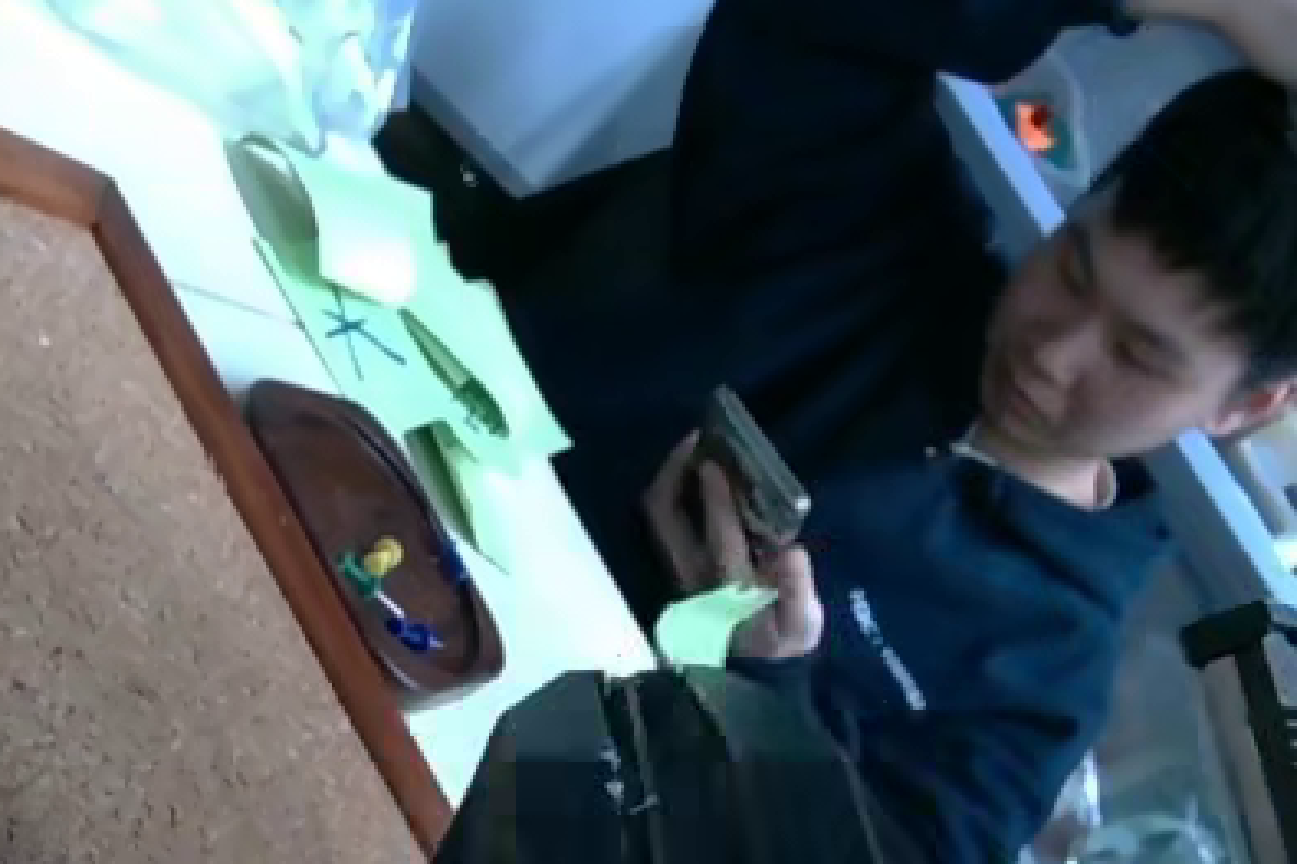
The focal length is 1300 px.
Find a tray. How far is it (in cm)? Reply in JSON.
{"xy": [369, 527], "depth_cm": 34.8}
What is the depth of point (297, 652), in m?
0.27
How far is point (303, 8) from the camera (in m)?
0.42
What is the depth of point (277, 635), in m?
0.26
